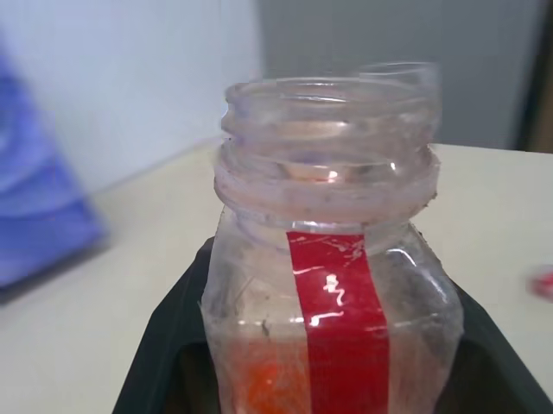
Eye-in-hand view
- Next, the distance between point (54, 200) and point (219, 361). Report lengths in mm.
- 398 mm
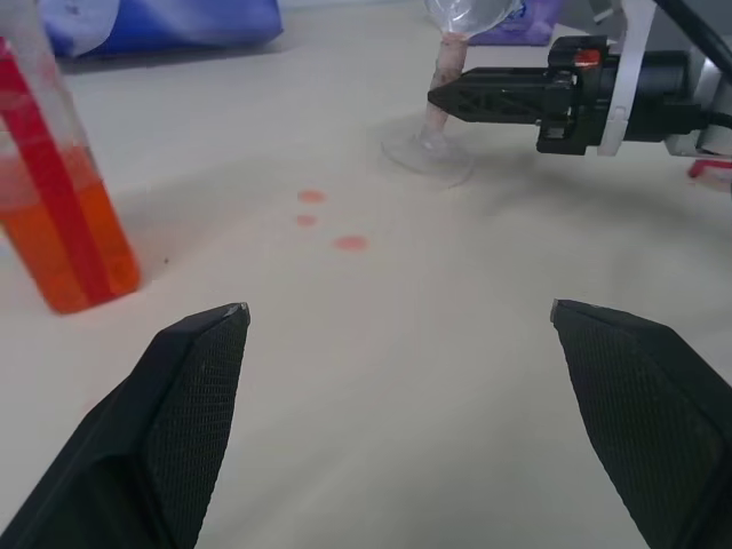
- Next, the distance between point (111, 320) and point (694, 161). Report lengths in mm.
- 431 mm
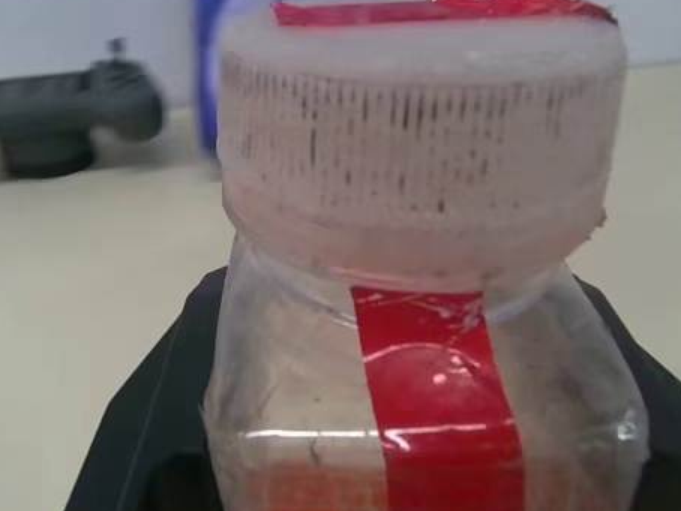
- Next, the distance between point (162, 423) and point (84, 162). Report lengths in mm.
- 406 mm
